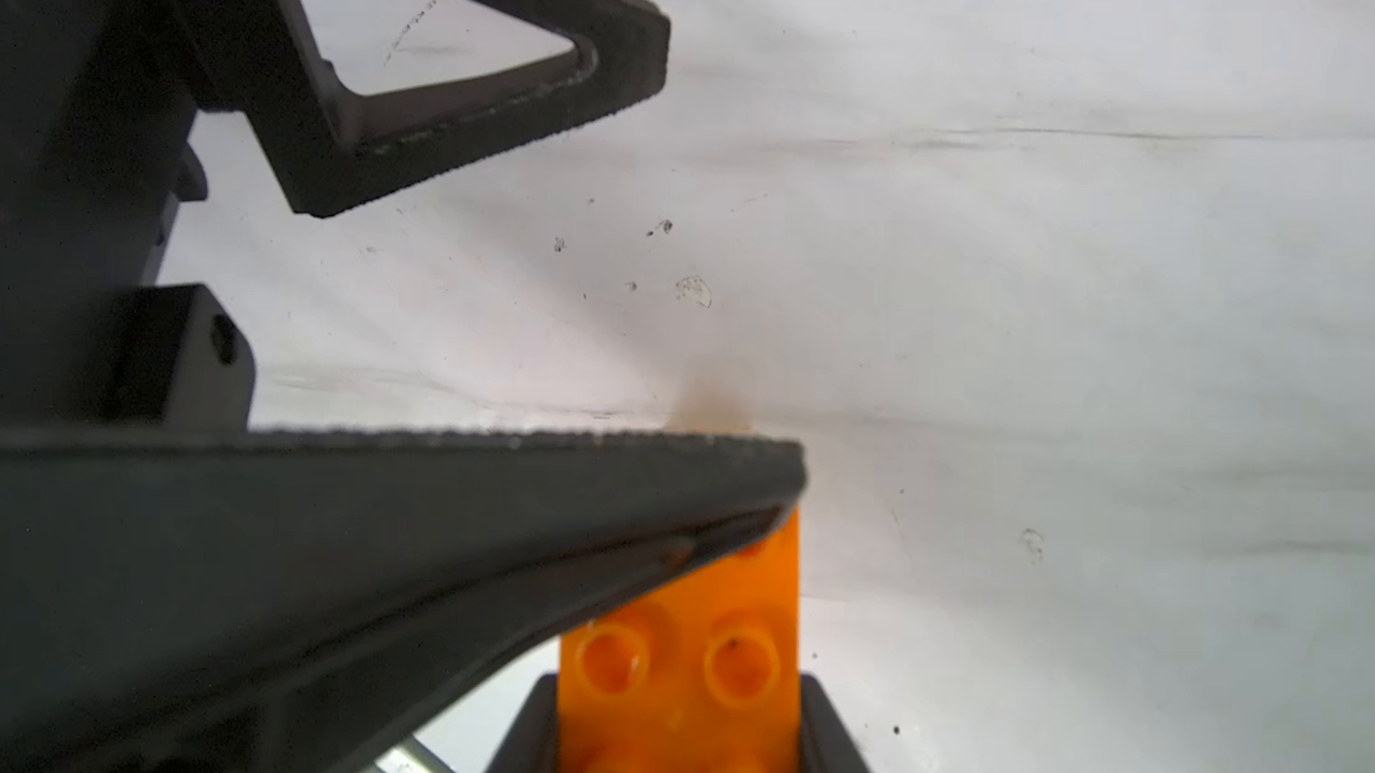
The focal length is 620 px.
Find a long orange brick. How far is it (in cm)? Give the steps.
Position in the image: (678, 760)
Opposite edges: (561, 729), (799, 729)
Size in the image = 799 − 561 = 238 px
Real size ≈ 2.9 cm
Distance from the camera = focal length × real size ÷ size in the image = 620 × 2.9 ÷ 238 = 7.6 cm
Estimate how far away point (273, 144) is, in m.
0.11
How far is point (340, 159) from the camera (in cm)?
11.2
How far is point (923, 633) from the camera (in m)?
0.21
